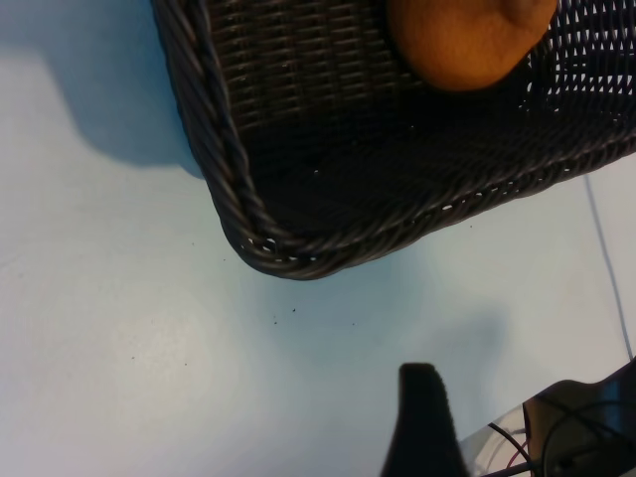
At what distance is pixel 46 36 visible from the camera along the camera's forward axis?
0.182m

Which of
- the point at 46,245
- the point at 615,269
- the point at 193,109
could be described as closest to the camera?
the point at 193,109

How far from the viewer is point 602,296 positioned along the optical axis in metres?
0.360

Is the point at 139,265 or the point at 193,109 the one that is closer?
the point at 193,109

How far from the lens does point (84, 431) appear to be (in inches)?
8.27

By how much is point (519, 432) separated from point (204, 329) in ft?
1.105

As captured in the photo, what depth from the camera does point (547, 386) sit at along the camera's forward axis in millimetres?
353

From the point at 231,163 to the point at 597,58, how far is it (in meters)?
0.207

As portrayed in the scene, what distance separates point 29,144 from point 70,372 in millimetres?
88

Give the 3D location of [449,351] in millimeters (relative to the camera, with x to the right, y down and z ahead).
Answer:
(74, 74, 303)

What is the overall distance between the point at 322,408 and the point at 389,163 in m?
0.134

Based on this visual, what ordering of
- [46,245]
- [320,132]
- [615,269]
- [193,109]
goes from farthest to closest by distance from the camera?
[615,269] > [320,132] > [46,245] > [193,109]

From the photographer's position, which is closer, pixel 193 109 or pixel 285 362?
pixel 193 109

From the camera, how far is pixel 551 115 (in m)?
0.255

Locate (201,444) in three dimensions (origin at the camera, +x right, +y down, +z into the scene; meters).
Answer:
(-0.057, 0.101, 0.238)

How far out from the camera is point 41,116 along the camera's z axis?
184mm

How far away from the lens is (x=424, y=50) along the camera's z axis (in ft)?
0.745

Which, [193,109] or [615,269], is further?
[615,269]

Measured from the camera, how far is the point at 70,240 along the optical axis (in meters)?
0.196

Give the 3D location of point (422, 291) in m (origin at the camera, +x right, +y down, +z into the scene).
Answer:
(0.055, 0.037, 0.286)

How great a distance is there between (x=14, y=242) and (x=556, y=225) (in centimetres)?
29.2

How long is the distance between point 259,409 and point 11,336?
0.377ft

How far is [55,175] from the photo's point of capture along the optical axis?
19.0 cm
